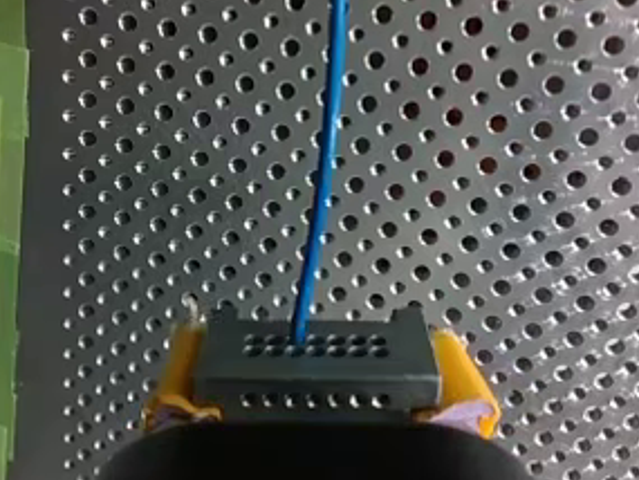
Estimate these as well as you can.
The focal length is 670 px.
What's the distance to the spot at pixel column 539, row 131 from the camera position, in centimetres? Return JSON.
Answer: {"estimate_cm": 31.6}
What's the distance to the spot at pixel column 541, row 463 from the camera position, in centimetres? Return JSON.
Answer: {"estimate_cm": 37.0}
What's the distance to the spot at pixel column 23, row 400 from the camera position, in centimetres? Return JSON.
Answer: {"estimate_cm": 41.1}
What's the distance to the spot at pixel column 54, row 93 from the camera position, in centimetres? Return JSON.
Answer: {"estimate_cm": 34.3}
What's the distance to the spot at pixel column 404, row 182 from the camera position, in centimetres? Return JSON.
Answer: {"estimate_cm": 33.0}
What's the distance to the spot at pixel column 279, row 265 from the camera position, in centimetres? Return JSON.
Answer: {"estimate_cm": 35.6}
